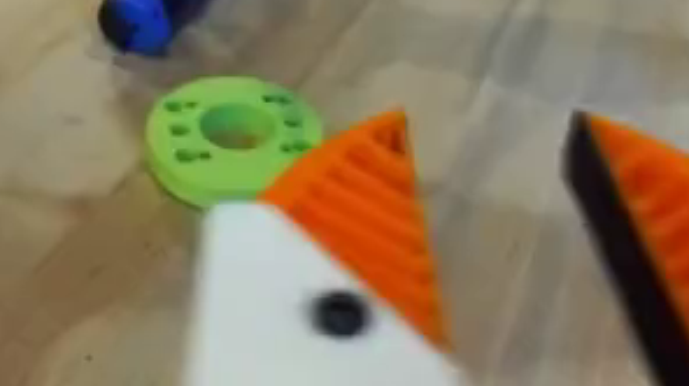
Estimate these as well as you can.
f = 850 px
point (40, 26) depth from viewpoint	48.6 cm
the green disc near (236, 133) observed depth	43.2 cm
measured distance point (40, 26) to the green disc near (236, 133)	15.2 cm
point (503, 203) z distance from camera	43.1 cm
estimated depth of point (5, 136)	41.1 cm
